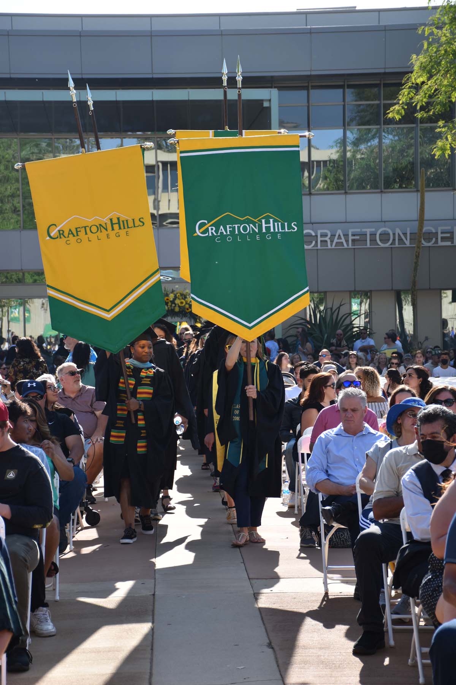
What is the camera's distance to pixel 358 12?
30.3 meters

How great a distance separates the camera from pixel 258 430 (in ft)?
25.8

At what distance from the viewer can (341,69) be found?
27.7m

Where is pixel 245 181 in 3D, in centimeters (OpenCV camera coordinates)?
(15, -140, 744)

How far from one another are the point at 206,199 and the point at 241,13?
24861 millimetres

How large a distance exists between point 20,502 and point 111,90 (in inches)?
952

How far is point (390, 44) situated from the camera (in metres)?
27.7

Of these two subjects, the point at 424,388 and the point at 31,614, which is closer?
the point at 31,614

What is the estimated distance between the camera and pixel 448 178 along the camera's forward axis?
29.2 meters

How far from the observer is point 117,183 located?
7.63m

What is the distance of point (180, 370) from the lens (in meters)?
8.91

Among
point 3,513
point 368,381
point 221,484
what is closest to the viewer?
point 3,513

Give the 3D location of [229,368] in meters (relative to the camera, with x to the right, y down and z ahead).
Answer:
(0.02, 0.25, 7.99)

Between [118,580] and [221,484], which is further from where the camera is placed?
[221,484]

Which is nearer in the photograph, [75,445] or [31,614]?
[31,614]

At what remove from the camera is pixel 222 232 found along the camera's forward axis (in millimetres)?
7422

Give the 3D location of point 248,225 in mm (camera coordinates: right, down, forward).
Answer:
(176, -1010, 7410)

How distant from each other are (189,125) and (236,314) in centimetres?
2191

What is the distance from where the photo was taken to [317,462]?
21.9 ft

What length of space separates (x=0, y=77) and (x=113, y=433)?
2124 centimetres

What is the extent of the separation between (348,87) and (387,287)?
6763mm

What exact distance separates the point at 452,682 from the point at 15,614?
6.74ft

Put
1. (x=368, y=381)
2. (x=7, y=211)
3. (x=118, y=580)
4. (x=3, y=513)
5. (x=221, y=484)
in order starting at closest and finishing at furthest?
(x=3, y=513)
(x=118, y=580)
(x=221, y=484)
(x=368, y=381)
(x=7, y=211)
